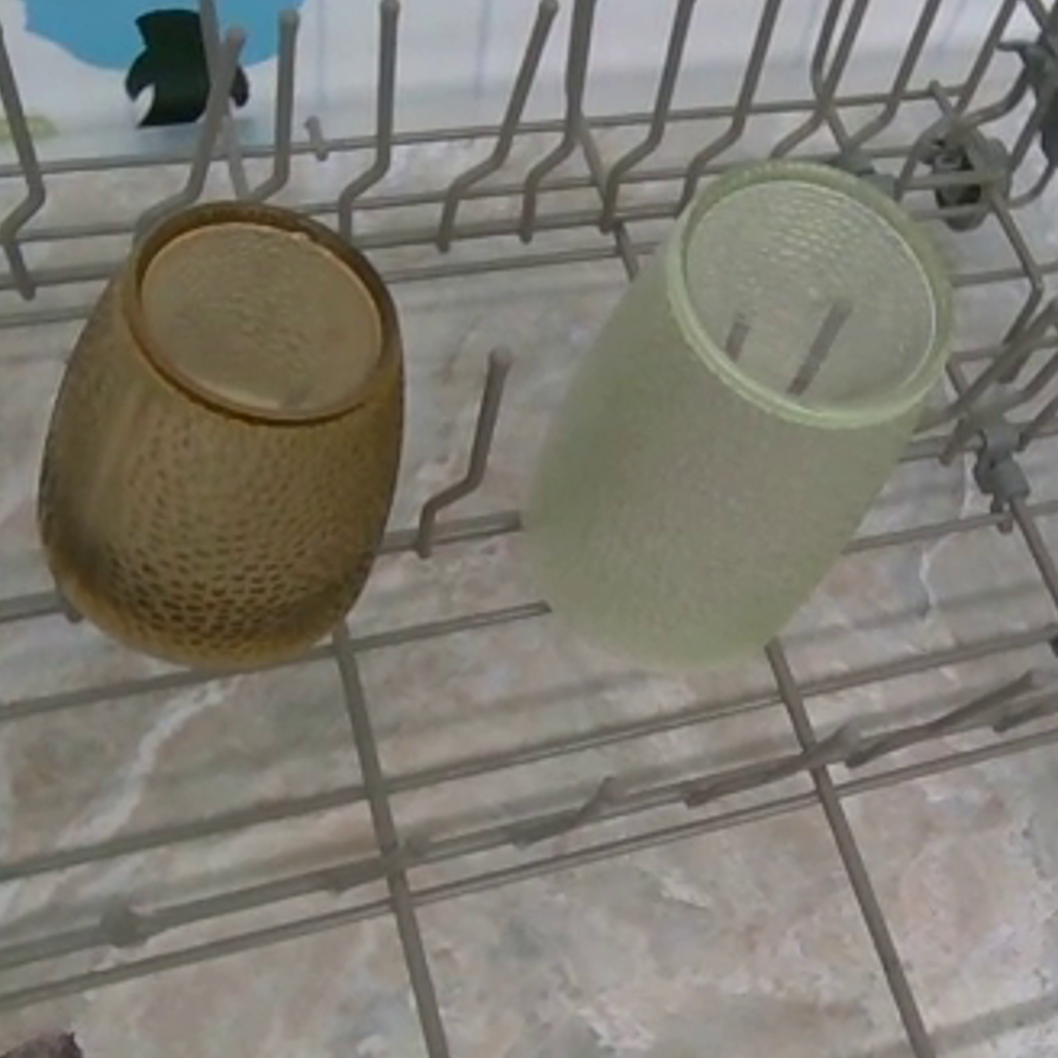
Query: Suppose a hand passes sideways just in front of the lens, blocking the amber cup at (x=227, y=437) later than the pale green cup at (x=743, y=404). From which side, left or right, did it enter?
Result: Right.
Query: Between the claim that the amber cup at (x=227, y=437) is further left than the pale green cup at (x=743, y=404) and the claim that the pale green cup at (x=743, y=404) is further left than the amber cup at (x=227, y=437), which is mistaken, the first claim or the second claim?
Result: The second claim.
